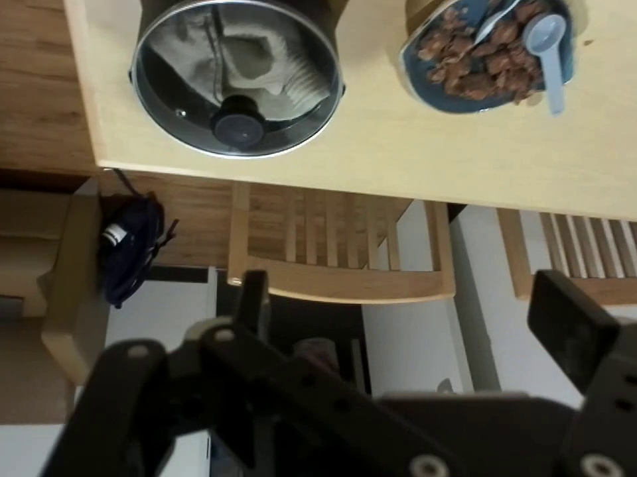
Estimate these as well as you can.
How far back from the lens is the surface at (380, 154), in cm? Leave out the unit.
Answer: 72.6
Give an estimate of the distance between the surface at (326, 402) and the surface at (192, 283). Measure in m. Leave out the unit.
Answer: 2.597
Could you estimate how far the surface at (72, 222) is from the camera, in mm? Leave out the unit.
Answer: 1877
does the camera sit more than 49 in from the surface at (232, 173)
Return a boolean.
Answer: false
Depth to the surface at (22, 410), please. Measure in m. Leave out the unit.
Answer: 1.960
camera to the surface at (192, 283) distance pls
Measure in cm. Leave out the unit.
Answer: 258.4
